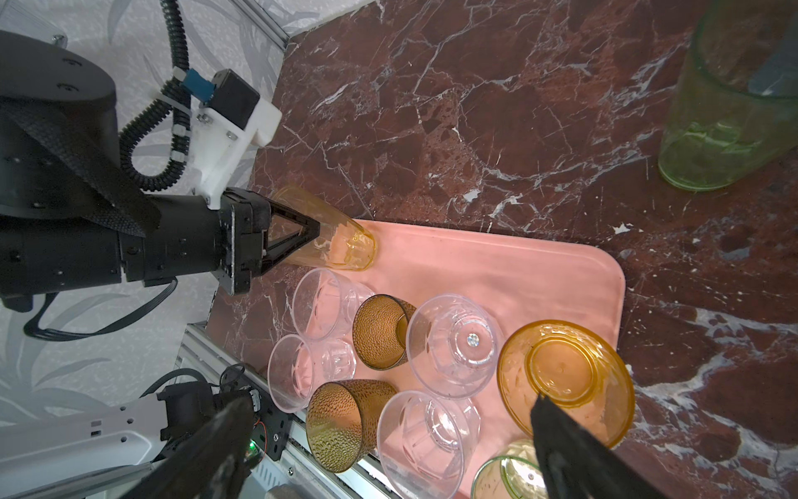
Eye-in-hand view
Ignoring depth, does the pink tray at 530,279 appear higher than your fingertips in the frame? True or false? true
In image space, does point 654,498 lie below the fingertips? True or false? true
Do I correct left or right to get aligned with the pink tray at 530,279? right
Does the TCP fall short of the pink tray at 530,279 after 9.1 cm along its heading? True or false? true
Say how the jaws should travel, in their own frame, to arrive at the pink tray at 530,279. 15.8 cm to the right, 7.6 cm down, 19.7 cm forward
